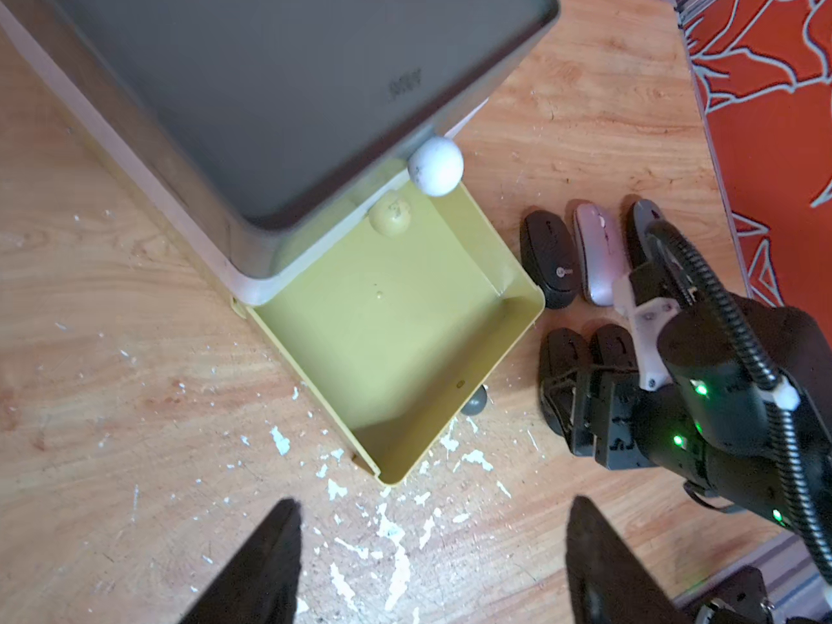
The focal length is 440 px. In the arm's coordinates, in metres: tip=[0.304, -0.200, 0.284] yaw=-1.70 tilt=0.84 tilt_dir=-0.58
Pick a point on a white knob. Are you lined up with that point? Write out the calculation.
White knob: at (434, 166)
Going straight down, the gripper lands at: (279, 437)
Error right in the picture ≈ 0.037 m
Error up in the picture ≈ 0.127 m
Picture right, in the arm's axes = (cos(yaw), sin(yaw)) = (cos(-1.70), sin(-1.70)) = (-0.129, -0.992)
Picture up, in the arm's axes = (-sin(yaw), cos(yaw)) = (0.992, -0.129)
Move = error right × picture right + error up × picture up = 0.037 × (-0.129, -0.992) + 0.127 × (0.992, -0.129) = (0.121, -0.053) m
Target = tip + move = (0.304, -0.200) + (0.121, -0.053) = (0.425, -0.253) m
Length of the move = √(0.121² + (-0.053)²) = 0.132 m
Lined up (within 0.02 m)? 0.132 ≥ 0.02, so no
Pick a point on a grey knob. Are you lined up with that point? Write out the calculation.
Grey knob: at (476, 399)
Going straight down, the gripper lands at: (279, 437)
Error right in the picture ≈ 0.151 m
Error up in the picture ≈ 0.026 m
Picture right, in the arm's axes = (cos(yaw), sin(yaw)) = (cos(-1.70), sin(-1.70)) = (-0.129, -0.992)
Picture up, in the arm's axes = (-sin(yaw), cos(yaw)) = (0.992, -0.129)
Move = error right × picture right + error up × picture up = 0.151 × (-0.129, -0.992) + 0.026 × (0.992, -0.129) = (0.006, -0.153) m
Target = tip + move = (0.304, -0.200) + (0.006, -0.153) = (0.310, -0.353) m
Length of the move = √(0.006² + (-0.153)²) = 0.153 m
Lined up (within 0.02 m)? 0.153 ≥ 0.02, so no
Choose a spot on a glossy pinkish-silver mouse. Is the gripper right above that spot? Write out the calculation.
Glossy pinkish-silver mouse: at (601, 252)
Going straight down, the gripper lands at: (279, 437)
Error right in the picture ≈ 0.323 m
Error up in the picture ≈ 0.174 m
Picture right, in the arm's axes = (cos(yaw), sin(yaw)) = (cos(-1.70), sin(-1.70)) = (-0.129, -0.992)
Picture up, in the arm's axes = (-sin(yaw), cos(yaw)) = (0.992, -0.129)
Move = error right × picture right + error up × picture up = 0.323 × (-0.129, -0.992) + 0.174 × (0.992, -0.129) = (0.131, -0.343) m
Target = tip + move = (0.304, -0.200) + (0.131, -0.343) = (0.435, -0.543) m
Length of the move = √(0.131² + (-0.343)²) = 0.367 m
Lined up (within 0.02 m)? 0.367 ≥ 0.02, so no
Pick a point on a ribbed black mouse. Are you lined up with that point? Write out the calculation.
Ribbed black mouse: at (550, 259)
Going straight down, the gripper lands at: (279, 437)
Error right in the picture ≈ 0.251 m
Error up in the picture ≈ 0.158 m
Picture right, in the arm's axes = (cos(yaw), sin(yaw)) = (cos(-1.70), sin(-1.70)) = (-0.129, -0.992)
Picture up, in the arm's axes = (-sin(yaw), cos(yaw)) = (0.992, -0.129)
Move = error right × picture right + error up × picture up = 0.251 × (-0.129, -0.992) + 0.158 × (0.992, -0.129) = (0.124, -0.269) m
Target = tip + move = (0.304, -0.200) + (0.124, -0.269) = (0.428, -0.469) m
Length of the move = √(0.124² + (-0.269)²) = 0.296 m
Lined up (within 0.02 m)? 0.296 ≥ 0.02, so no
